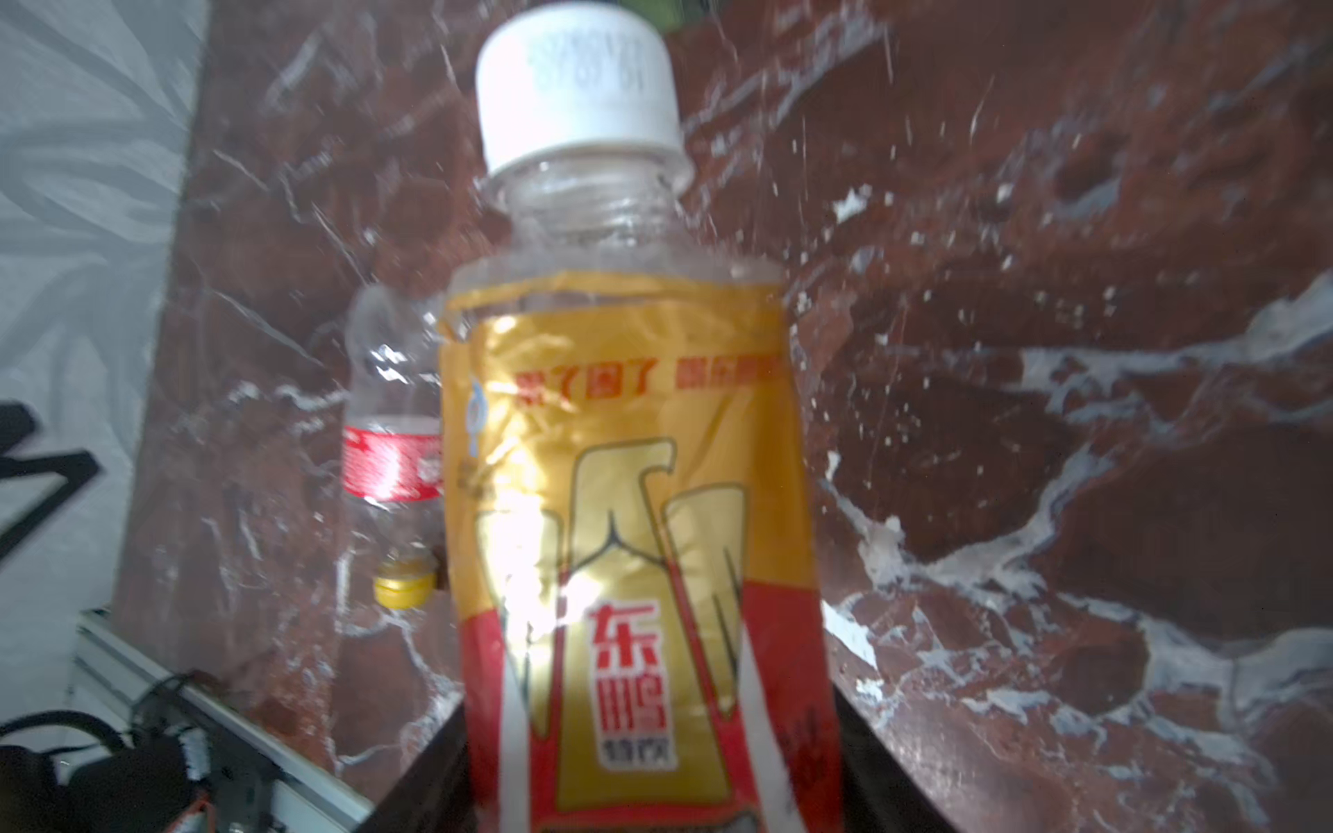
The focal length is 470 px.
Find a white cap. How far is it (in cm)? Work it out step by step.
Position in the image: (576, 85)
Opposite edges: (477, 93), (671, 75)
Size in pixels = √((671 − 477)² + (93 − 75)²) = 195 px
True size ≈ 3.3 cm
Distance from the camera = focal length × true size ÷ size in pixels = 470 × 3.3 ÷ 195 = 8.0 cm
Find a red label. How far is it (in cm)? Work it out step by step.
Position in the image: (391, 464)
Opposite edges: (388, 501), (393, 434)
Size in pixels = √((393 − 388)² + (501 − 434)²) = 67 px
True size ≈ 3.1 cm
Distance from the camera = focal length × true size ÷ size in pixels = 470 × 3.1 ÷ 67 = 21.7 cm
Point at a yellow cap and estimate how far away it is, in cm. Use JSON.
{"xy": [400, 594], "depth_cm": 25.4}
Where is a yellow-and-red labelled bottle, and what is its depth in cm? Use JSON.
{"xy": [627, 513], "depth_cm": 6.6}
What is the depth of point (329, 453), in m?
0.342
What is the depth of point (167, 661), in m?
0.422
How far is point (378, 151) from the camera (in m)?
0.356
